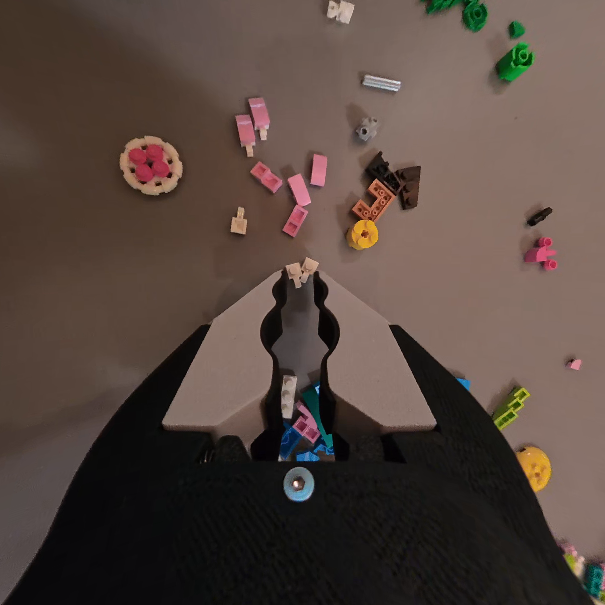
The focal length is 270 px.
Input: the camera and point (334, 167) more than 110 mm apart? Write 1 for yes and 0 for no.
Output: 1
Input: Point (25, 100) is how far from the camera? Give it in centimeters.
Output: 12.8
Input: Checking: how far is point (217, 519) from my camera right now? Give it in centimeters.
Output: 4.6
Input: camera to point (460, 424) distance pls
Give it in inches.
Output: 2.6
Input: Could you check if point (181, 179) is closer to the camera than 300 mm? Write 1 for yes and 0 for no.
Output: 1
